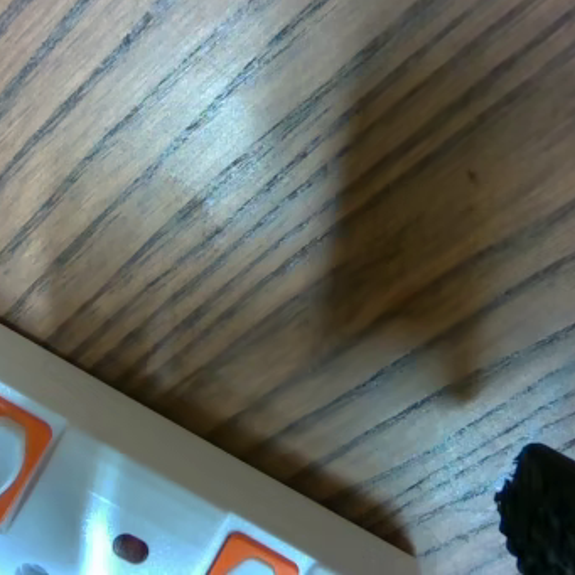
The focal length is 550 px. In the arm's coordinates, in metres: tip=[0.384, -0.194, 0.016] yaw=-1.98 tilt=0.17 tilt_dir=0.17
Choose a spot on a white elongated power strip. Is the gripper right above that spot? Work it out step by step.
White elongated power strip: at (122, 498)
Going straight down, the gripper lands at: (259, 400)
Offset right in the picture: about -0.024 m
Offset up in the picture: about -0.009 m
Picture right, in the arm's axes = (cos(yaw), sin(yaw)) = (cos(-1.98), sin(-1.98)) = (-0.398, -0.917)
Picture up, in the arm's axes = (-sin(yaw), cos(yaw)) = (0.917, -0.398)
Move = offset right * picture right + offset up * picture up = -0.024 * (-0.398, -0.917) + (-0.009) * (0.917, -0.398) = (0.001, 0.026) m
Goal = tip + move = (0.384, -0.194) + (0.001, 0.026) = (0.385, -0.168) m
Length of the move = sqrt(0.001^2 + 0.026^2) = 0.026 m
Lined up (within 0.02 m)? 0.026 >= 0.02, so no
